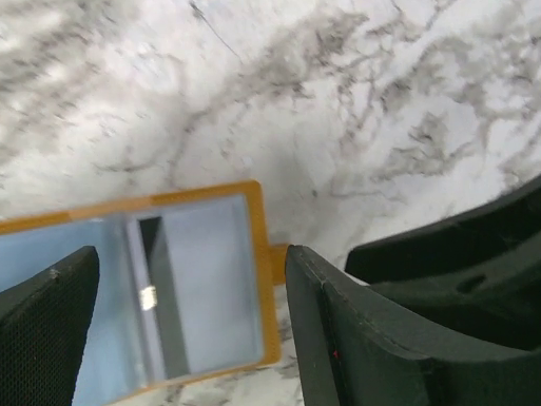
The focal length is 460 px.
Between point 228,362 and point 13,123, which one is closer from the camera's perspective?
point 13,123

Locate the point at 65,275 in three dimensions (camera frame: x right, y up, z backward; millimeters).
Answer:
(-51, -18, -109)

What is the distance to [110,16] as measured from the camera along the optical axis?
213 mm

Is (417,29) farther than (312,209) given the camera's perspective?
Yes

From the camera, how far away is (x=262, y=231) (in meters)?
0.247

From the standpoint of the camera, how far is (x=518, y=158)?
14.27 inches

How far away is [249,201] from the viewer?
0.242 metres

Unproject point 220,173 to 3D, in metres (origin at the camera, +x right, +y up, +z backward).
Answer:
(-0.028, 0.016, -0.249)

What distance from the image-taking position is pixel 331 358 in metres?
0.099

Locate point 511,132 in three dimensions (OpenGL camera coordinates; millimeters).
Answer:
(175, 52, -356)

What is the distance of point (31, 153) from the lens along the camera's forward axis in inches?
7.95

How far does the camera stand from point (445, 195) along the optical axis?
1.083ft

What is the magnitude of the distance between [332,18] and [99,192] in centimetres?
16.9

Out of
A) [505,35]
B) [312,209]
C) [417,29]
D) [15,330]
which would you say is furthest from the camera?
[505,35]

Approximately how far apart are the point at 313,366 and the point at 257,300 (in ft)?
0.448

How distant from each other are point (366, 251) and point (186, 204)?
9.1cm

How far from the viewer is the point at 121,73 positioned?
0.717 ft

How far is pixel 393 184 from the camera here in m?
0.307

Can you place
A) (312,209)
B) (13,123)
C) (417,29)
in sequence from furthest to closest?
(417,29)
(312,209)
(13,123)

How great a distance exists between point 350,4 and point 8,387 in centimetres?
27.0

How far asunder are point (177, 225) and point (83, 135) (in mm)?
63

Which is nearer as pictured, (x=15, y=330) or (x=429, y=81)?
(x=15, y=330)

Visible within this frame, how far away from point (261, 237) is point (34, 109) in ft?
0.427
